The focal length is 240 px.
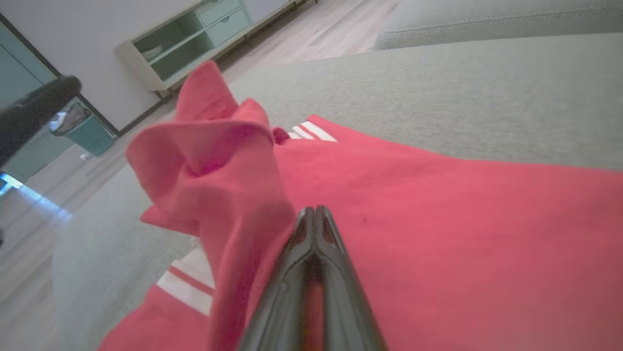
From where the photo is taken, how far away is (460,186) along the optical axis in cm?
10.0

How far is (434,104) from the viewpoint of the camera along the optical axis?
0.18m

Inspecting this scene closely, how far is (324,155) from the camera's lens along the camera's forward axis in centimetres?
13.3

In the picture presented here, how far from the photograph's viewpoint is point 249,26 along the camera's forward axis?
6.813 ft

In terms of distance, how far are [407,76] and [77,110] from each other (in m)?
2.30

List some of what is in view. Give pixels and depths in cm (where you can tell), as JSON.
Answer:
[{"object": "garment", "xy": [438, 220]}, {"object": "low cabinet", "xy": [194, 44], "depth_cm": 189.9}]

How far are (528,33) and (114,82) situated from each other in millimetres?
2373

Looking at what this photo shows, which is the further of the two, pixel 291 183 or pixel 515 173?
pixel 291 183

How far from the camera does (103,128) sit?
176.5 cm

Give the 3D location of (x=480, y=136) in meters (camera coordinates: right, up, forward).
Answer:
(0.100, 0.035, 0.140)

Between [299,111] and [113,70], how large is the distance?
2235mm

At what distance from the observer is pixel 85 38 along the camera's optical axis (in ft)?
5.10

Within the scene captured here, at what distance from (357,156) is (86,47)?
2.37 meters

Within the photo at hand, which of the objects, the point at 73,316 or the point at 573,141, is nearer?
the point at 573,141

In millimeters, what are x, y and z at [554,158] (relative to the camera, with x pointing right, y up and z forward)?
(120, 18, 114)

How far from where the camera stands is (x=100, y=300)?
0.645 feet

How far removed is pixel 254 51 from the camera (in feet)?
6.97

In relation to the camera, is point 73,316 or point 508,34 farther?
point 508,34
